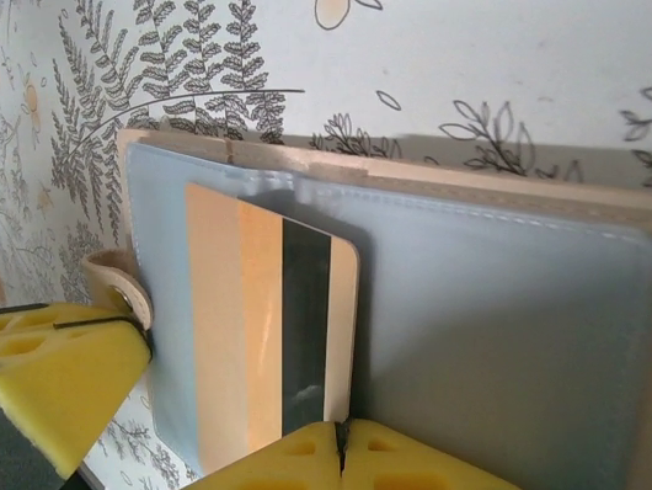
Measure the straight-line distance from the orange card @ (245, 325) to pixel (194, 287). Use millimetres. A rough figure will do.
about 21 mm
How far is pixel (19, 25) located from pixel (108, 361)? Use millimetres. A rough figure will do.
about 159 mm
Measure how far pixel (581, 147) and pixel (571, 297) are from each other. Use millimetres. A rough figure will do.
about 20 mm
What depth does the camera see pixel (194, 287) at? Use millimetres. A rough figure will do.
about 119 mm
